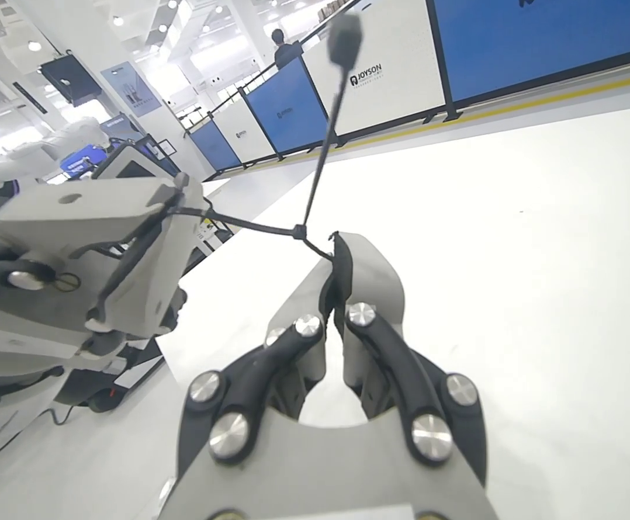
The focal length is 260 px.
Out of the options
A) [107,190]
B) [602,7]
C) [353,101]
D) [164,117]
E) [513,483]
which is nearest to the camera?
[107,190]

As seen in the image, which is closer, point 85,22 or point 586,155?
point 586,155

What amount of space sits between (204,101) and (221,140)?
1.364 meters

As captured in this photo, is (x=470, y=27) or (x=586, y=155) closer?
(x=586, y=155)

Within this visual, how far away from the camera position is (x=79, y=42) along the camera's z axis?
112.20 inches

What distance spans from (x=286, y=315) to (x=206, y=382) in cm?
2.9

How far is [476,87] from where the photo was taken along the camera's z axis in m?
1.863

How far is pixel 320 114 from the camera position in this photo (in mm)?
3009

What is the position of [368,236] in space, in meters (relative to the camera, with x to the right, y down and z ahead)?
(0.080, -0.035, 0.369)

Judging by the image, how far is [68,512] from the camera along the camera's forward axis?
1.302 meters

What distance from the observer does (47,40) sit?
2733 millimetres

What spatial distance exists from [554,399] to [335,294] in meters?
0.161

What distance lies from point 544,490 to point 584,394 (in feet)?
0.195

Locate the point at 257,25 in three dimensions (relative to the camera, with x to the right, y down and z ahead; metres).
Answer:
(-0.965, -4.128, 4.620)

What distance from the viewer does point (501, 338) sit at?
0.184 meters

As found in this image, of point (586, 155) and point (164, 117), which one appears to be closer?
point (586, 155)

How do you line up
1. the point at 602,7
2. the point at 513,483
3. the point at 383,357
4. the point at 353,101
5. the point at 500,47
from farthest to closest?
the point at 353,101 > the point at 500,47 > the point at 602,7 > the point at 513,483 > the point at 383,357

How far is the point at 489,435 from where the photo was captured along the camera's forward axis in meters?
0.152

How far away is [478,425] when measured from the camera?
59 millimetres

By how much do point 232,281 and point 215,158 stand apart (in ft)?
14.710

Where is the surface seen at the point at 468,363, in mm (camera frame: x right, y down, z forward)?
(118, 79, 187)

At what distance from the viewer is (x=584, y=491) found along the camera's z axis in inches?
4.55

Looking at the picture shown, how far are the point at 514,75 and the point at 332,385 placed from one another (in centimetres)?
247.8
